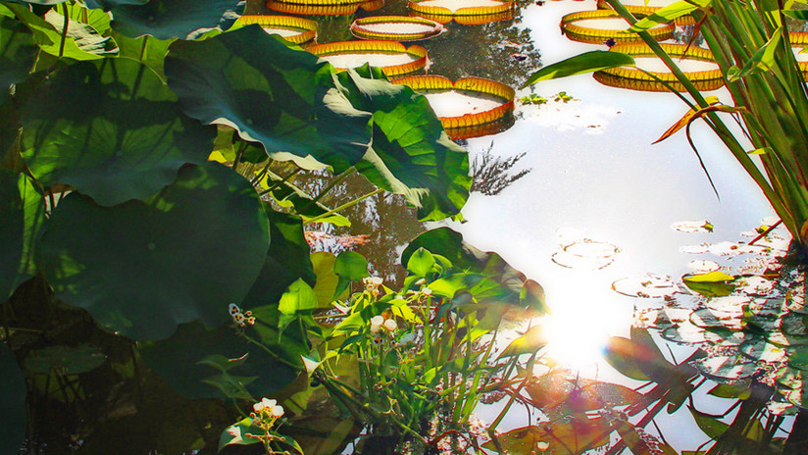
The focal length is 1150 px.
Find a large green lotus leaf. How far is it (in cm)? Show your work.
Location: (159, 253)
Opposite edges: (48, 278), (267, 229)
Size in pixels = √((267 − 48)² + (278 − 229)²) = 224 px
Actual size ≈ 50.6 cm
Distance from the camera = focal length × actual size / size in pixels = 1150 × 50.6 / 224 = 259.8 cm
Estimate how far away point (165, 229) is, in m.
2.625
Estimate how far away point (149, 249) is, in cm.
260.4
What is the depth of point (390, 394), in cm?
270.4
